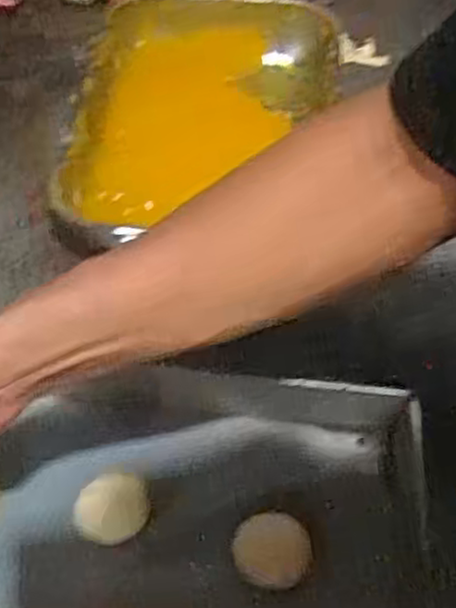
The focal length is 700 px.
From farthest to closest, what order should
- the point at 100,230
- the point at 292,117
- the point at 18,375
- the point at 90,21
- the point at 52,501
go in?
the point at 90,21, the point at 292,117, the point at 100,230, the point at 52,501, the point at 18,375

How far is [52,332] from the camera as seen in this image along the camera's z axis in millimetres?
350

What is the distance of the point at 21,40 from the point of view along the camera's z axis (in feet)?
3.00

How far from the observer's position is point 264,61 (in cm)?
89.0

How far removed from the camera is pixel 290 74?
90.6 cm

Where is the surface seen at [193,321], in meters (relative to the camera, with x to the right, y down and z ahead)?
(-0.019, 0.010, 0.372)

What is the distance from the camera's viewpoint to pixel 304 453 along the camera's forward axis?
58.4 cm

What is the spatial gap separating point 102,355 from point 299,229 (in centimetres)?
12.1

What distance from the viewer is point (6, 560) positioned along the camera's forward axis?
0.51 meters

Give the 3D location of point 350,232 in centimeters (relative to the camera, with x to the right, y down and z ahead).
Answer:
(6.1, -3.5, 36.7)

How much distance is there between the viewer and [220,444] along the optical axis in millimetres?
580

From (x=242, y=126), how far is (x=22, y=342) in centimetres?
61.3

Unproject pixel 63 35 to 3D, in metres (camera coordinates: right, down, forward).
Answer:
(-0.215, -0.344, 0.930)

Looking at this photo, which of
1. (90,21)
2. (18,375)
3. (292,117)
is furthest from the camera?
(90,21)

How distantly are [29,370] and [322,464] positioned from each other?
309 mm

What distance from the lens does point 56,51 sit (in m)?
0.92

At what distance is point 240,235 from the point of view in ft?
1.19

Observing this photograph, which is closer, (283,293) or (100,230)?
(283,293)

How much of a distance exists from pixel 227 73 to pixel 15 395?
63.8 centimetres

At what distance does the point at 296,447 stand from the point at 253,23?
55.0 centimetres

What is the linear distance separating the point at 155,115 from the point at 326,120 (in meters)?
0.54

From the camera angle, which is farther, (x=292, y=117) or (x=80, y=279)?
(x=292, y=117)

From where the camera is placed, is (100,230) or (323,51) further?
(323,51)
